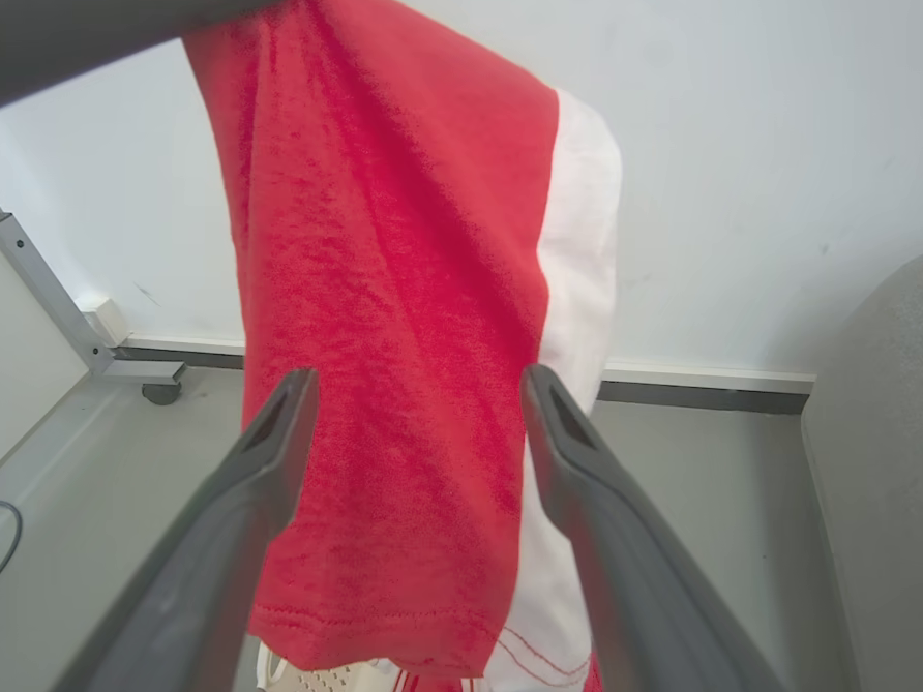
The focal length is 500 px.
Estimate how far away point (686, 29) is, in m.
0.449
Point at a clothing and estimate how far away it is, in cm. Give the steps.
Location: (395, 267)
Endpoints: (244, 329), (609, 329)
Apparent size = 609 - 244 = 365 px
Physical size ≈ 12.0 cm
Distance from the camera = focal length × physical size / apparent size = 500 × 12.0 / 365 = 16.4 cm
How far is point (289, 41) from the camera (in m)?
0.136
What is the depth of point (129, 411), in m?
0.933
